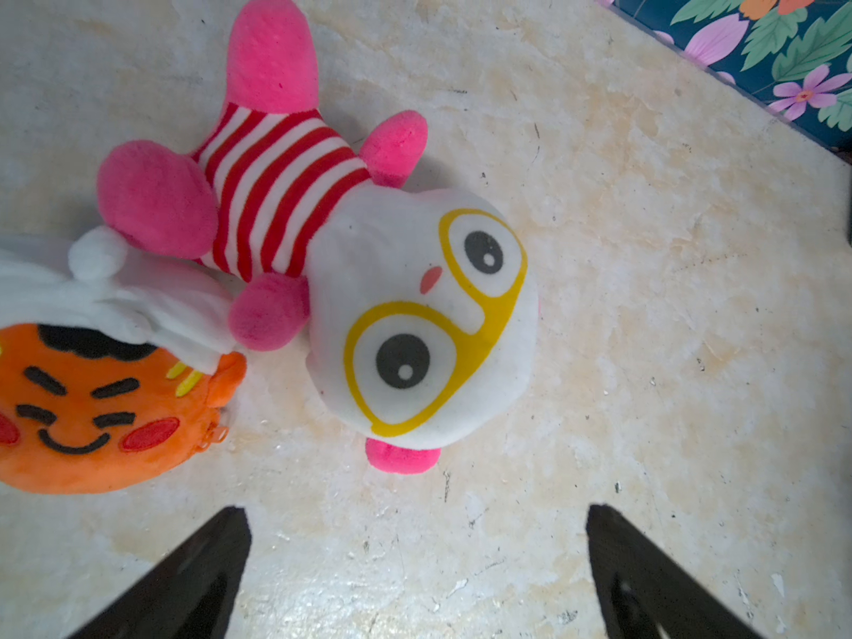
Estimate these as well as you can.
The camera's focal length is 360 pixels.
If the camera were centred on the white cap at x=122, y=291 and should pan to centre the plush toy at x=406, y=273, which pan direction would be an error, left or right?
Left.

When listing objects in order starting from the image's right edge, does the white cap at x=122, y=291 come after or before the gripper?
After.

